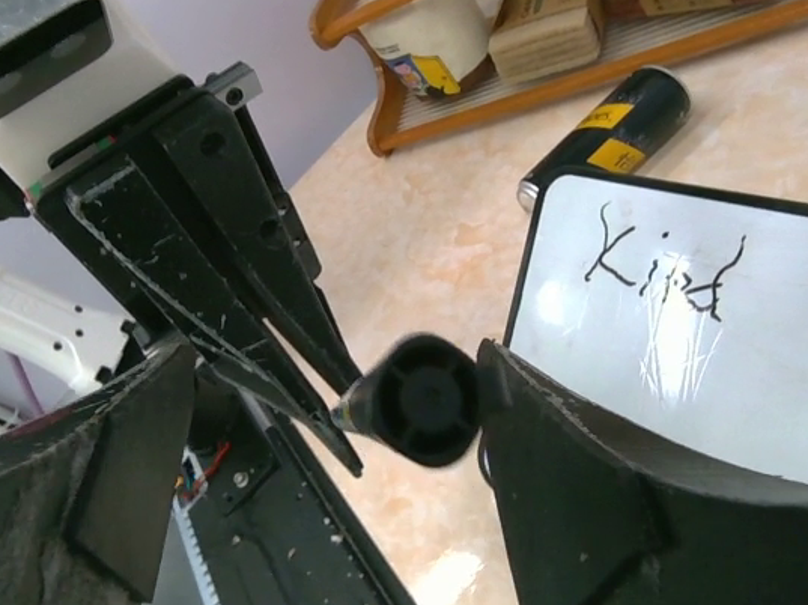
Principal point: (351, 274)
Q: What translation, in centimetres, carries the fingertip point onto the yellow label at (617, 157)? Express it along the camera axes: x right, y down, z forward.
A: (21.4, -11.3, 31.5)
